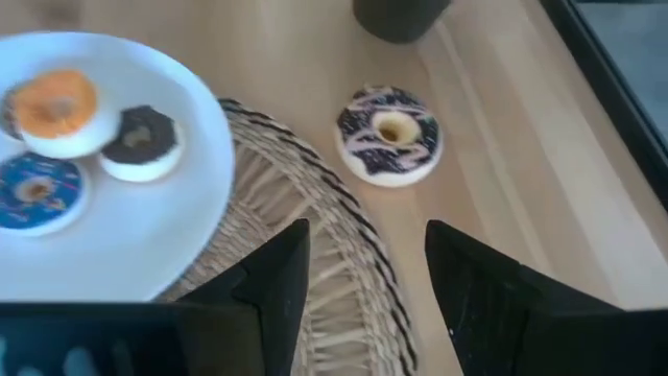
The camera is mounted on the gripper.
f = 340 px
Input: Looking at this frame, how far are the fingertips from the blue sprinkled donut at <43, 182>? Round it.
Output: Approximately 19 cm.
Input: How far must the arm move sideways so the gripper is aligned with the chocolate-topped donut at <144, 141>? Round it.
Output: Something like 13 cm left.
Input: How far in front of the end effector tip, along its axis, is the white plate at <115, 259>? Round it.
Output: 7 cm along the approach axis.
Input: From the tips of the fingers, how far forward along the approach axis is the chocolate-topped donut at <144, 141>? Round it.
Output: The chocolate-topped donut at <144, 141>: 11 cm.
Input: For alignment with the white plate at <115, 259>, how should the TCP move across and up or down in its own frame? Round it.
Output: Go 14 cm left and 5 cm down.
